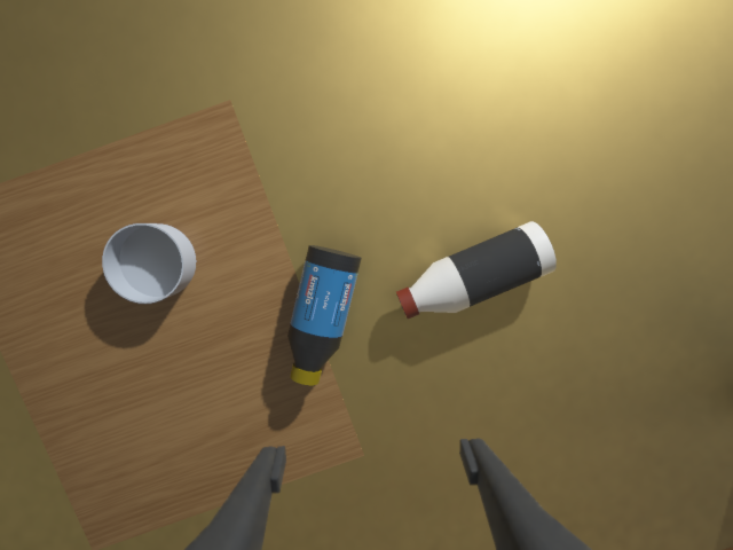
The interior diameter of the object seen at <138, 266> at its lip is 74 mm.
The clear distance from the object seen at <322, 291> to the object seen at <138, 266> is 110 mm.
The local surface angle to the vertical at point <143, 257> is 90°.
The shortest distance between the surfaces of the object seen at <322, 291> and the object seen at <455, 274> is 41 mm.
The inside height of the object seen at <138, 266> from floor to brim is 30 mm.
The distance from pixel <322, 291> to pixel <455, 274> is 126 mm.
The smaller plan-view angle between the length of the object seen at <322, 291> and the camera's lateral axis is 76°.
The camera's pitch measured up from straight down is 6°.
